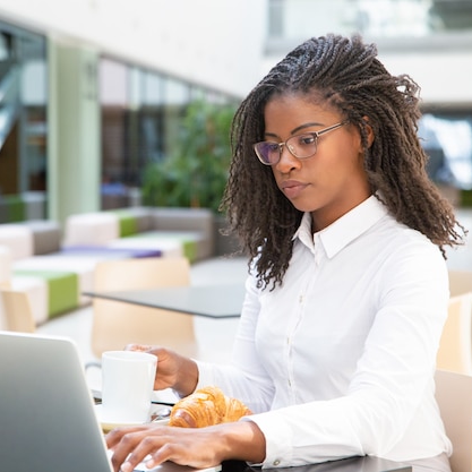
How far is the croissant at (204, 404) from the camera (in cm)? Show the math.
Edge pixels: (168, 423), (248, 408)
Real size: about 12.0 cm
Size in the image = sqrt((248 - 168)^2 + (423 - 408)^2) = 81 px
Focal length: about 960 px
Distance from the camera = focal length * real size / size in the image = 960 * 12.0 / 81 = 142.2 cm
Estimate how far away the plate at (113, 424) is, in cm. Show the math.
Edge pixels: (94, 407), (149, 421)
Real size: about 8.4 cm
Size in the image = sqrt((149 - 94)^2 + (421 - 407)^2) = 57 px
Distance from the camera = focal length * real size / size in the image = 960 * 8.4 / 57 = 141.5 cm
